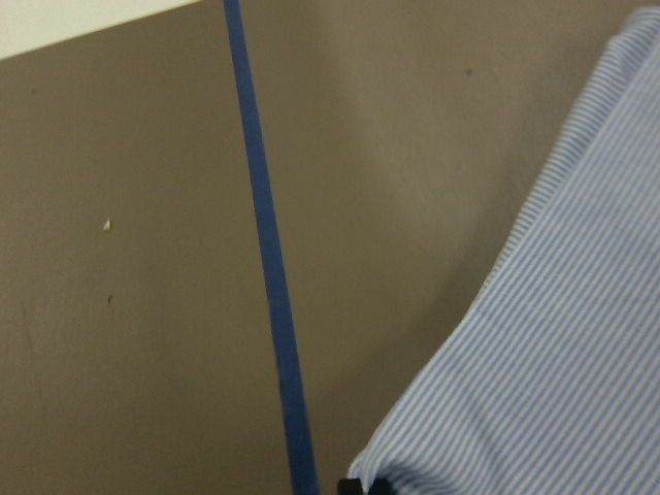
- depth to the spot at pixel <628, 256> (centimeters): 21
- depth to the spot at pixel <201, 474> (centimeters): 19
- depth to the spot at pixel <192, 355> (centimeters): 22
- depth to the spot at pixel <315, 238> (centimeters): 23
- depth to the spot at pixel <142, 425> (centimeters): 21
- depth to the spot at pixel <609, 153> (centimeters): 23
